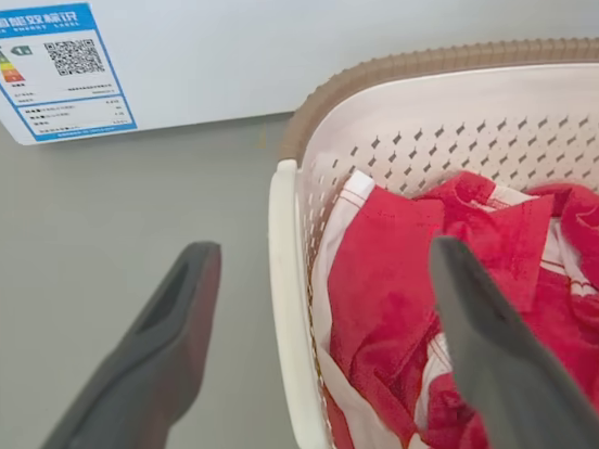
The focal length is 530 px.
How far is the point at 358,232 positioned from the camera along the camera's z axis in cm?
26.8

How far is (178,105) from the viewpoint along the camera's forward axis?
0.342 metres

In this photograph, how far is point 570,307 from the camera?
0.884 feet

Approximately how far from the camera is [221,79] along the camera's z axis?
33.1cm

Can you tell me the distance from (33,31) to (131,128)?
0.084m

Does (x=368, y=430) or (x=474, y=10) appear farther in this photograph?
(x=474, y=10)

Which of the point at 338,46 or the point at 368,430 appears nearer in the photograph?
the point at 368,430

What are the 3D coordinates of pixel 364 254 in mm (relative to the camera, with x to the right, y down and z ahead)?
(33, 15, 264)

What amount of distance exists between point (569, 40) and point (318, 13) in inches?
5.35

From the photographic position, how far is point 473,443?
0.752 ft

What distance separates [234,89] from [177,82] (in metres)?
0.035

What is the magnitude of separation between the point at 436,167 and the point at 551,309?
0.322 feet

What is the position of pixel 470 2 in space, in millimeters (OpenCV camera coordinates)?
(104, -135, 315)

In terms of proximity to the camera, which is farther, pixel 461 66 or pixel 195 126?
pixel 195 126

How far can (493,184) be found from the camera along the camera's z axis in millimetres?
302

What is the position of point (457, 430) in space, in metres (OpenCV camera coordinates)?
(0.071, 0.092, 0.235)

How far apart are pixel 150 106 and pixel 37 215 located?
0.092 m

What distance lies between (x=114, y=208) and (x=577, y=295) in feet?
0.858

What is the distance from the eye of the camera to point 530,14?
32.9 cm

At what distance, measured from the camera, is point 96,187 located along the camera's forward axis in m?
0.324

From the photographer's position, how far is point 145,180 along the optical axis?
32.9cm
